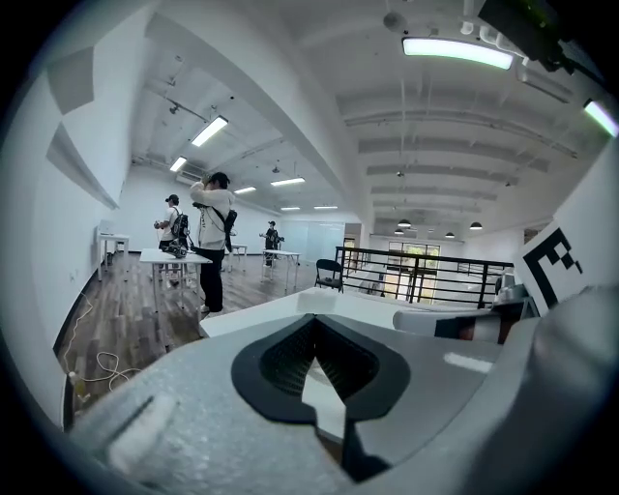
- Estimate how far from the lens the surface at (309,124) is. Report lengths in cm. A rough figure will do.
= 136
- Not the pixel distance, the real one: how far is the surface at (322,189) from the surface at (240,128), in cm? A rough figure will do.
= 349
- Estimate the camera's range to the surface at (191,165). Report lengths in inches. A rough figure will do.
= 147
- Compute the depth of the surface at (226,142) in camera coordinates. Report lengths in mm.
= 2886
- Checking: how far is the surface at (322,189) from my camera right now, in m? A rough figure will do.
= 5.29
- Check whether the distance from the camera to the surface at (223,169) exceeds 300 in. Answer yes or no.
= No.
